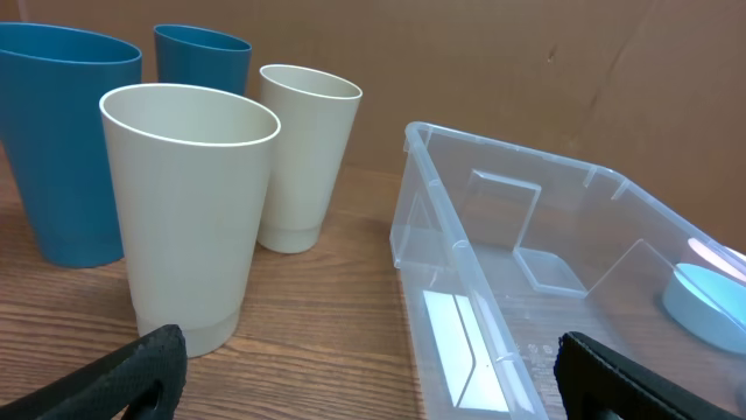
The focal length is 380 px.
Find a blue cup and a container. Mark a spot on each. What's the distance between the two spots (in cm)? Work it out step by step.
Blue cup: pixel (65, 64), depth: about 22.1 cm
Container: pixel (540, 246), depth: about 48.9 cm
Gap in the image plane: about 41.8 cm
Depth gap = 48.9 - 22.1 = 26.8 cm
Total distance = sqrt(gap in the image plane^2 + depth gap^2) = sqrt(41.8^2 + 26.8^2) = 49.7 cm
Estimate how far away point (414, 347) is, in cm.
31.5
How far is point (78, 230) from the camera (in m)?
0.285
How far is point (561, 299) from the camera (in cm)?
43.3
